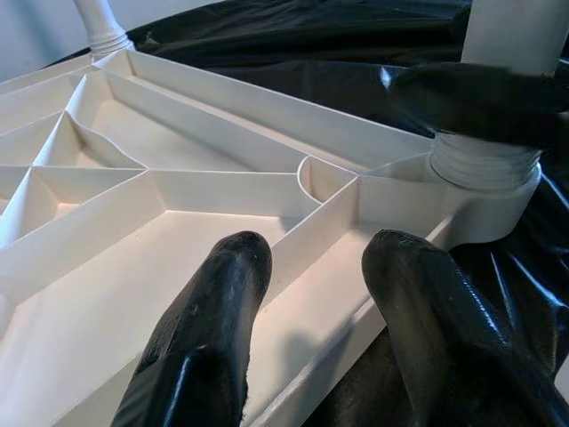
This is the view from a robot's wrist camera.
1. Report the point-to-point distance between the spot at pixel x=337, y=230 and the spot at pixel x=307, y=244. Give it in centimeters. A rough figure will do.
My estimate is 2 cm.
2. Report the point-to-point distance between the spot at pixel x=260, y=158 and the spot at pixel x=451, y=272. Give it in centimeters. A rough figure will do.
My estimate is 19 cm.
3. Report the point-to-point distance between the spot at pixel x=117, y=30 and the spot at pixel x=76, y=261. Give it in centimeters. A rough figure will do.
My estimate is 34 cm.
